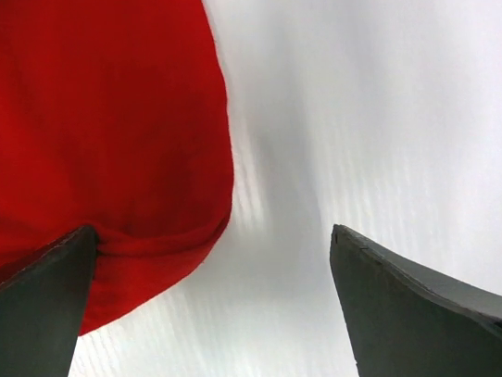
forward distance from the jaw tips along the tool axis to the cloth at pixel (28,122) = 1.1in
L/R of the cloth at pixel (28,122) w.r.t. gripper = left
